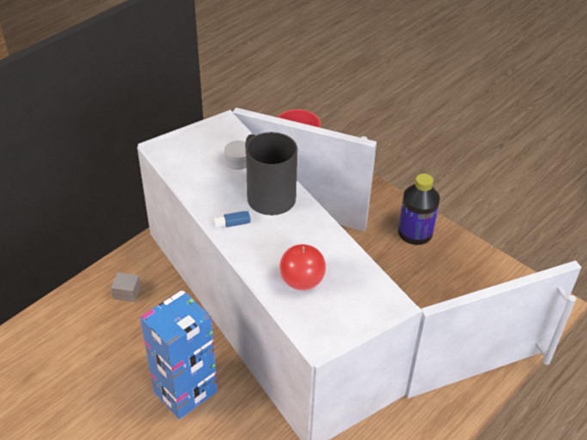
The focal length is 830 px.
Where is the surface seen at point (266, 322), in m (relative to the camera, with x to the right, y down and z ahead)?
(-0.038, 0.143, 1.156)

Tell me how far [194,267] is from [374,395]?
36.2 centimetres

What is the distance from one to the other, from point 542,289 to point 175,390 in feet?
1.81

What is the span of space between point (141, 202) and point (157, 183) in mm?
663

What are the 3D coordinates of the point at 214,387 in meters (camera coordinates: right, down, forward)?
(-0.121, 0.257, 1.268)

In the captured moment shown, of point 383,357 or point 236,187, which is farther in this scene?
point 236,187

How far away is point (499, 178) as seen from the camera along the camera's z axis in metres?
2.82

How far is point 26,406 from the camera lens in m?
1.26

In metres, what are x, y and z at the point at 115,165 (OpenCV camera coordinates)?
(-0.400, -0.122, 1.863)

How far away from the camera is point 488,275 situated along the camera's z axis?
146.3 cm

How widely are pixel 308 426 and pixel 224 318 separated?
9.37 inches

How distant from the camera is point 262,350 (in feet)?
4.00

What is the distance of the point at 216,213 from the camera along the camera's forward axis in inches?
49.75

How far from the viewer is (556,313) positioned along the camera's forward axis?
1.27m

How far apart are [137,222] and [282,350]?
38.28 inches

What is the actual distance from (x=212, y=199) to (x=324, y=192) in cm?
27.7

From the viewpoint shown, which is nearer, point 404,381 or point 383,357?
point 383,357

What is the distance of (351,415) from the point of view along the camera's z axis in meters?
1.22

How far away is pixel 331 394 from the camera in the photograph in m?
1.14

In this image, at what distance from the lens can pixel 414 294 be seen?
1428 mm
